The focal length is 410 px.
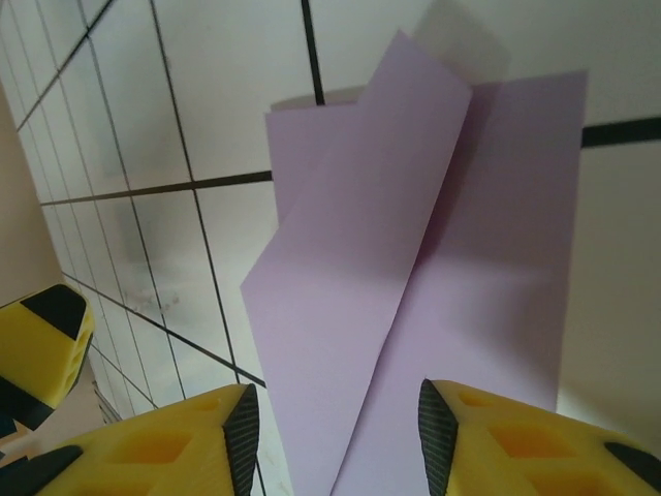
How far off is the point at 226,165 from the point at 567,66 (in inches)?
5.15

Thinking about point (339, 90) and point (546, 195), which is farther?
point (339, 90)

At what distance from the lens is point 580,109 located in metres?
0.075

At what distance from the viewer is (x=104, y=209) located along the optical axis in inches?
13.05

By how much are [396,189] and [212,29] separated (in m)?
0.101

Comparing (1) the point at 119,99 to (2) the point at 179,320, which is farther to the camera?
(2) the point at 179,320

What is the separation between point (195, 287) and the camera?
0.764ft

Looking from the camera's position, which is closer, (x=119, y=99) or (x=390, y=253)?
(x=390, y=253)

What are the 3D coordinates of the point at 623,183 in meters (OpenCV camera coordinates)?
(0.053, -0.013, 0.073)

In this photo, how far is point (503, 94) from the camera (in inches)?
3.31

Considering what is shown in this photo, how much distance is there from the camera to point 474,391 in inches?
3.23

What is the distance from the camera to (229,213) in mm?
181

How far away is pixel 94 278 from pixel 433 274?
0.433 metres

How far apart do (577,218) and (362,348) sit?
0.255ft

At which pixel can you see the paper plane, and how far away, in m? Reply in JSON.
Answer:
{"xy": [413, 259], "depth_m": 0.112}

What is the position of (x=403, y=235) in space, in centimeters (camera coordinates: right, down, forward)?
(2.0, -0.5, 11.2)

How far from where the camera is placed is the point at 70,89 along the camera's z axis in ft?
1.016

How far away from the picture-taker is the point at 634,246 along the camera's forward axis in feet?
0.244
